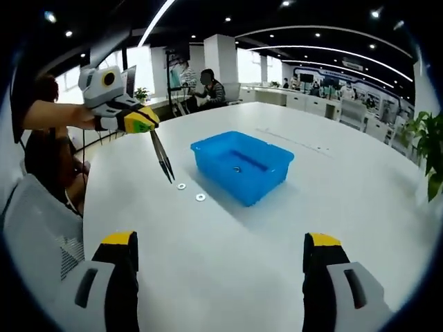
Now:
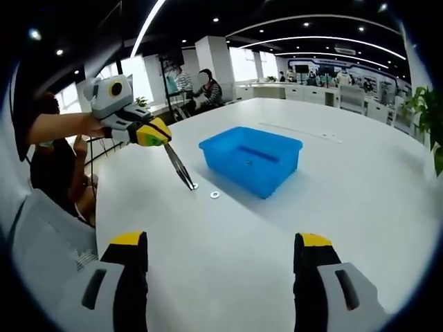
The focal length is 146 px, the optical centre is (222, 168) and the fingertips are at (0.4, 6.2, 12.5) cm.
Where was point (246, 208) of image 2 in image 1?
[229, 214]
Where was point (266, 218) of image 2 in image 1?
[248, 226]
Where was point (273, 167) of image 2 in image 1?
[262, 176]
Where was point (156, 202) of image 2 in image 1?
[143, 199]
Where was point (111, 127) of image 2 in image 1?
[100, 115]
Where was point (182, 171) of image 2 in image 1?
[165, 164]
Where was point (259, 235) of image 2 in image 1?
[240, 242]
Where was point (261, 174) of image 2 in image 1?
[248, 182]
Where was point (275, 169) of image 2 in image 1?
[263, 178]
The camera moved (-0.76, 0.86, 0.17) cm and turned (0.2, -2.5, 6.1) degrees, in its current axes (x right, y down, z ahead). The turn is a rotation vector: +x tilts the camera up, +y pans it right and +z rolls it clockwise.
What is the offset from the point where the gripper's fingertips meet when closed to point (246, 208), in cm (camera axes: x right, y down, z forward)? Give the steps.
In image 1: (229, 214)
Lens distortion: small
With the camera's turn undone = (229, 214) rotated by (-0.2, 2.5, -6.1) degrees = (240, 213)
Parallax in x = 240 - 246 = -6 px, too small to triangulate
Estimated depth ≈ 19.9 cm
Right of the camera ≈ 3.3 cm
Down from the camera ≈ 5.6 cm
From the fingertips = (right, down, depth) - fingertips = (3.3, 5.6, 19.9) - (0.4, 6.2, 12.5) = (2.9, -0.6, 7.4) cm
If I closed now, would that point be between the fingertips? no
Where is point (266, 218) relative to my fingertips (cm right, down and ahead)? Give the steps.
In image 1: (248, 226)
Lens distortion: small
With the camera's turn undone = (248, 226) rotated by (-0.2, 2.5, -6.1) degrees = (261, 224)
Parallax in y = 224 - 218 = 6 px, too small to triangulate
Estimated depth ≈ 17.9 cm
Right of the camera ≈ 5.8 cm
Down from the camera ≈ 6.5 cm
From the fingertips = (right, down, depth) - fingertips = (5.8, 6.5, 17.9) - (0.4, 6.2, 12.5) = (5.4, 0.3, 5.4) cm
If I closed now, would that point be between the fingertips? no
